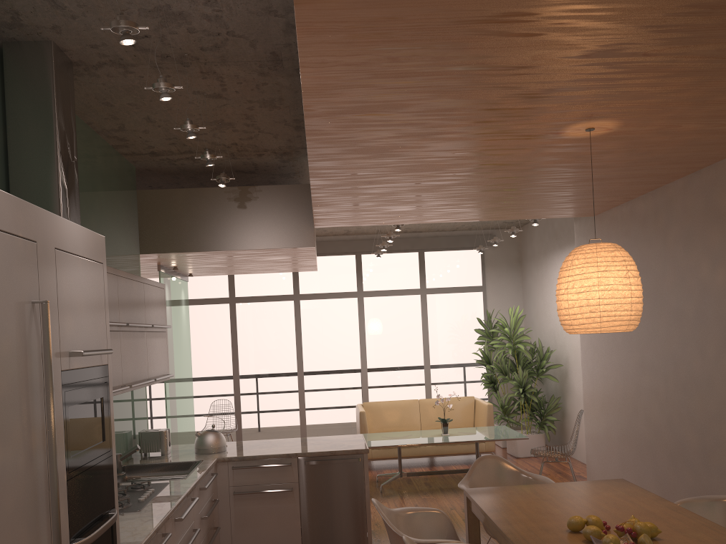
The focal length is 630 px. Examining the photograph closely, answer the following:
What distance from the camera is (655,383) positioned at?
4.87 meters

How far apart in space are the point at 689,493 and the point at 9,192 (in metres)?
4.75

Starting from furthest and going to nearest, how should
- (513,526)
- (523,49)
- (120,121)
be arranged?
(120,121) → (513,526) → (523,49)

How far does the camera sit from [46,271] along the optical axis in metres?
2.07

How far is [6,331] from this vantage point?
177 cm

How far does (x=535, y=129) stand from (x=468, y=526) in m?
2.33

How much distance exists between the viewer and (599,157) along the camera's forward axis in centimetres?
384

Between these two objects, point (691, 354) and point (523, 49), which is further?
point (691, 354)

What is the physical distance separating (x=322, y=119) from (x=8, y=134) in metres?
1.66

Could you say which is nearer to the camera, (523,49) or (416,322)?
(523,49)

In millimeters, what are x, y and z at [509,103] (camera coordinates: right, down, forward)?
(644, -734, 2859)

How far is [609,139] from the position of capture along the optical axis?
11.5 ft

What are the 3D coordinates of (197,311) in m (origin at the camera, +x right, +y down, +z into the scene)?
(-2.62, 0.63, 9.99)

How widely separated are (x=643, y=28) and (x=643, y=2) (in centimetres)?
19

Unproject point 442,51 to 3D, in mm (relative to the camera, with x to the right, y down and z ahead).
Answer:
(279, -769, 2302)

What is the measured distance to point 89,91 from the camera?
4021 millimetres

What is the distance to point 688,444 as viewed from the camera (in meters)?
4.42

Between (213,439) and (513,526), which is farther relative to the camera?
(213,439)

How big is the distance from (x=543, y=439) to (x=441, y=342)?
2348 millimetres

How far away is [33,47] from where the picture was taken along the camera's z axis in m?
3.35

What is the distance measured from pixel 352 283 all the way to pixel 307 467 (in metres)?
5.48

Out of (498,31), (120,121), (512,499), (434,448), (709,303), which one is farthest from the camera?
(434,448)

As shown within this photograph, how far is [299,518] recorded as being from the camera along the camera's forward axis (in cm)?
483
